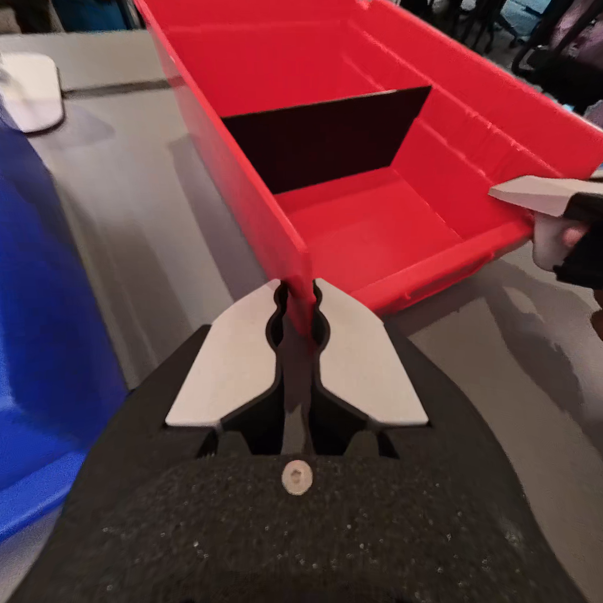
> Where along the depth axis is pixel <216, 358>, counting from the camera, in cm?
8.0 cm, roughly.
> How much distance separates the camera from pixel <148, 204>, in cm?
Depth: 22.3 cm.
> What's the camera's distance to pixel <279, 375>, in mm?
Pixel <279, 375> sits about 74 mm away.
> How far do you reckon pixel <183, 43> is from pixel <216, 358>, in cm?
Around 29.2 cm.
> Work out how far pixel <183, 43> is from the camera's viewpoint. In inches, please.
8.7 in or so.
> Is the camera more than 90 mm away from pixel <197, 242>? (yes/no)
yes
